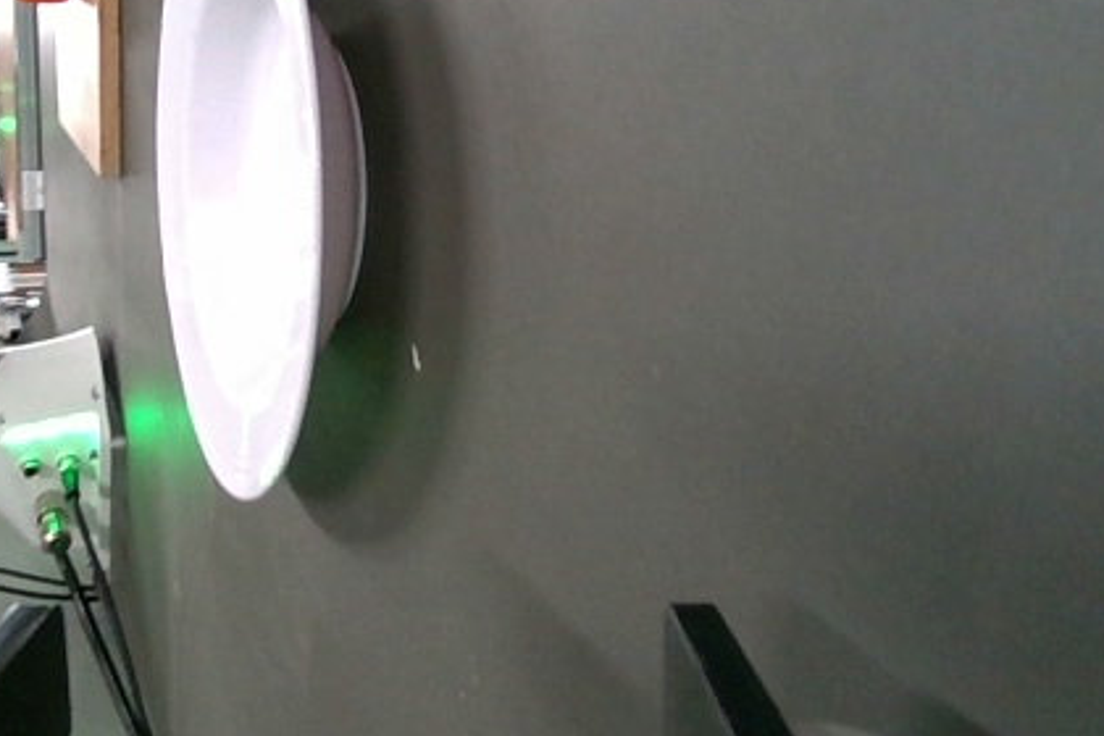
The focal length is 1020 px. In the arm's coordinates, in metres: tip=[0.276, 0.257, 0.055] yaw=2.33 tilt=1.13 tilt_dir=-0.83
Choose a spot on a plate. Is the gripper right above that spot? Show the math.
Plate: at (253, 172)
Spot straight below the gripper: (675, 576)
Gap right in the image ≈ -0.244 m
Gap up in the image ≈ 0.080 m
Image right, in the arm's axes = (cos(yaw), sin(yaw)) = (cos(2.33), sin(2.33)) = (-0.688, 0.725)
Image up, in the arm's axes = (-sin(yaw), cos(yaw)) = (-0.725, -0.688)
Move = gap right × image right + gap up × image up = -0.244 × (-0.688, 0.725) + 0.080 × (-0.725, -0.688) = (0.110, -0.232) m
Target = tip + move = (0.276, 0.257) + (0.110, -0.232) = (0.386, 0.025) m
Distance to move = √(0.110² + (-0.232)²) = 0.257 m
Lined up (within 0.02 m)? 0.257 ≥ 0.02, so no
